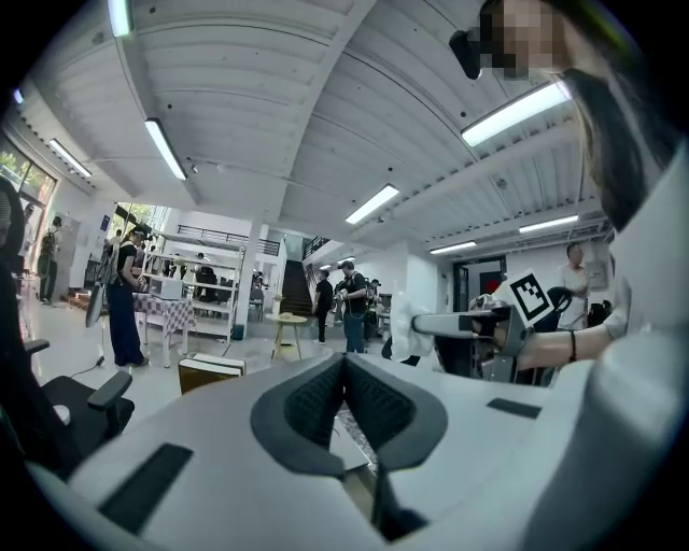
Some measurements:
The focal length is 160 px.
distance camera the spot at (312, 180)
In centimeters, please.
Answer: 241.2 centimeters
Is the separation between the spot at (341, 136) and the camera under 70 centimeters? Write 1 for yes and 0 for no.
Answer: 0
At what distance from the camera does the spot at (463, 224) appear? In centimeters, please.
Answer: 313.6 centimeters
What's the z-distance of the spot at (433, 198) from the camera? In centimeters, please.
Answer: 233.3 centimeters
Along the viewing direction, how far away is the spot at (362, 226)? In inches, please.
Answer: 154.7 inches
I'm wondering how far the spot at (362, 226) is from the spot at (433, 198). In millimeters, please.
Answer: 1888 millimeters
